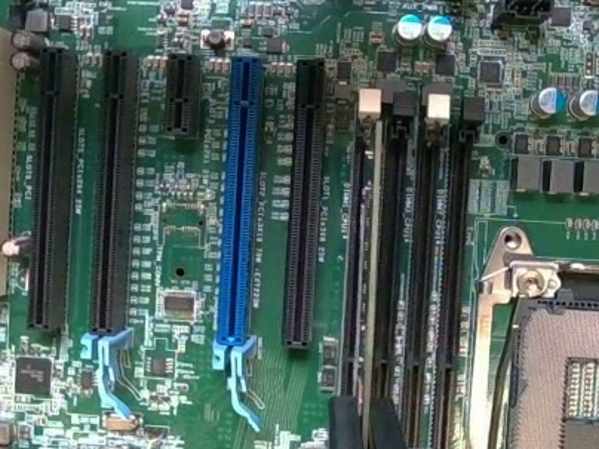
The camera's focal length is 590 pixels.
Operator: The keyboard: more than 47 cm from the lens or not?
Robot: Not in view
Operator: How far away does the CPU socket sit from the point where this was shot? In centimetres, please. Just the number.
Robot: 18.8
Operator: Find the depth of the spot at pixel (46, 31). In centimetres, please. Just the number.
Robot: 19.0
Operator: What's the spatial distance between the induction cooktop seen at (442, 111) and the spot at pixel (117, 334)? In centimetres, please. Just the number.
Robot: Not in view
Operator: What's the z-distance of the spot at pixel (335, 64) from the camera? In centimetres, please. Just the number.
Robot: 18.8
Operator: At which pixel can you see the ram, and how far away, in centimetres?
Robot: (366, 282), 18.9 cm
